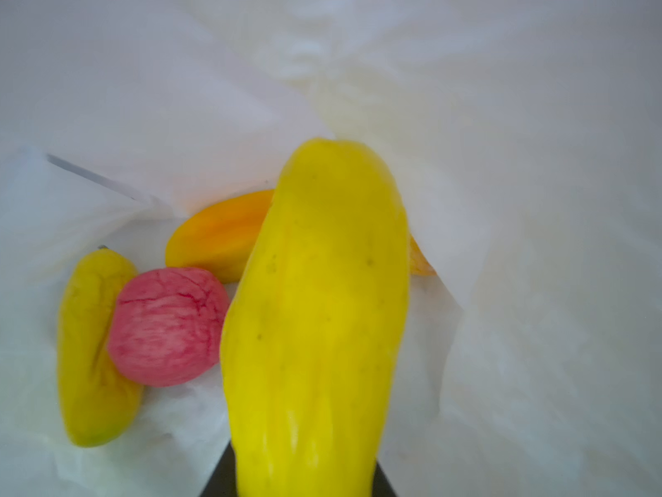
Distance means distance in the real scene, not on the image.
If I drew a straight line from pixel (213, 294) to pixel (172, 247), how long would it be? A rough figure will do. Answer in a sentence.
My estimate is 0.06 meters.
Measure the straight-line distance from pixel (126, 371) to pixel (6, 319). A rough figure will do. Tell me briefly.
Looks like 0.15 meters.
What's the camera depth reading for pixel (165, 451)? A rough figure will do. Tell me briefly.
About 0.16 meters from the camera.
